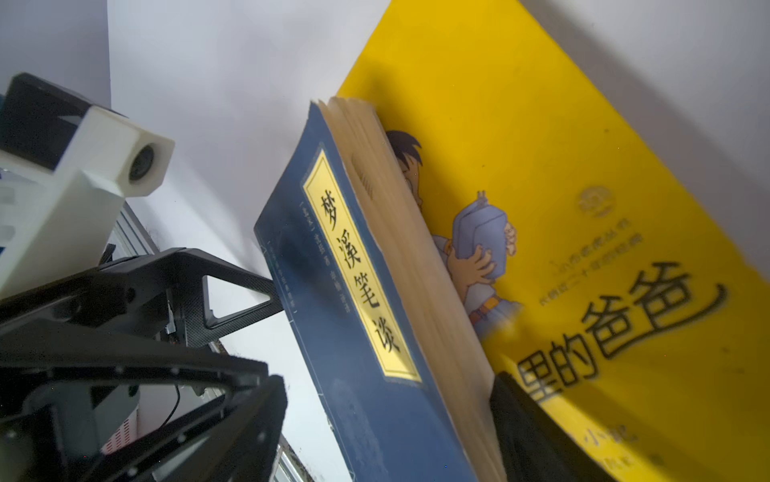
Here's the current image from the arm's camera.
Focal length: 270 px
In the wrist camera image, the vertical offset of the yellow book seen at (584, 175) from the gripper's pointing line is 6.6 centimeters up.
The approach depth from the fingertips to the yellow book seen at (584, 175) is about 2.0 centimeters.
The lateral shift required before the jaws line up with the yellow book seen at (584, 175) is 6.1 centimeters right.
